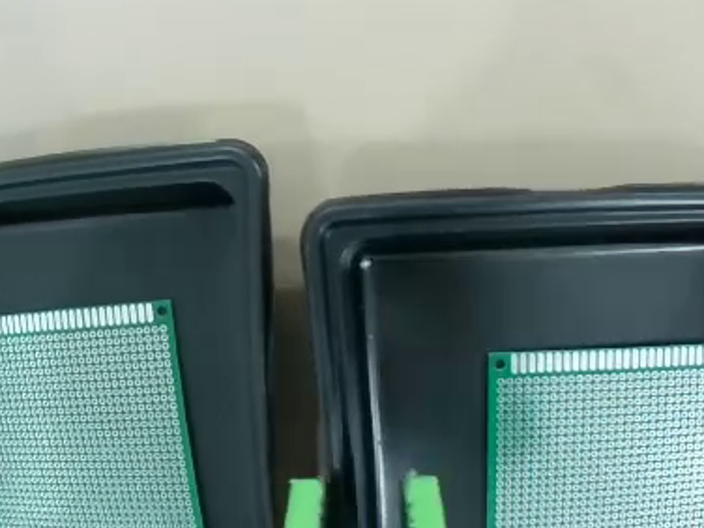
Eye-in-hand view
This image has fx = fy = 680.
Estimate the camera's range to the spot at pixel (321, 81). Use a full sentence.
The spot at pixel (321, 81) has a depth from the camera of 18.6 cm.
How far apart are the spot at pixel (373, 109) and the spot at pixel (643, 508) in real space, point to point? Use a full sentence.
The spot at pixel (643, 508) lies at a distance from the spot at pixel (373, 109) of about 14.2 cm.
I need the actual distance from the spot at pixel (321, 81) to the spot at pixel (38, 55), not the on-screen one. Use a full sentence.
The distance of the spot at pixel (321, 81) from the spot at pixel (38, 55) is about 9.2 cm.
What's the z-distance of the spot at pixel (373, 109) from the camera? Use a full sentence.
The depth of the spot at pixel (373, 109) is 18.6 cm.
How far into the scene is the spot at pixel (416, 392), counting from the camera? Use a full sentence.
From where the picture was taken, the spot at pixel (416, 392) is about 18.3 cm away.
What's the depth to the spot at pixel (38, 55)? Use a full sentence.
The z-distance from the camera to the spot at pixel (38, 55) is 19.2 cm.
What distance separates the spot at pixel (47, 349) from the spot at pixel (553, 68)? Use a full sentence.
From the spot at pixel (47, 349) to the spot at pixel (553, 68) it is 17.1 cm.
